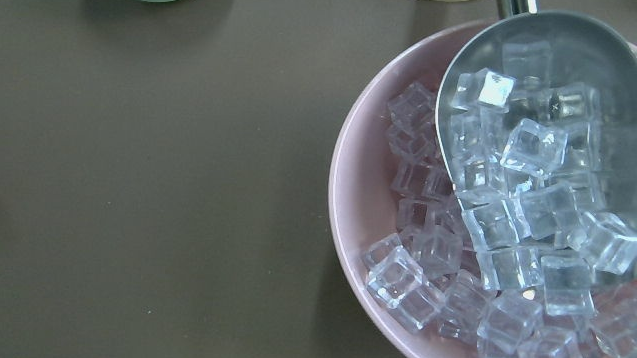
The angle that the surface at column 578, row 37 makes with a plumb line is 10°.
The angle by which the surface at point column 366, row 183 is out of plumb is 20°.
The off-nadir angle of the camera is 18°.
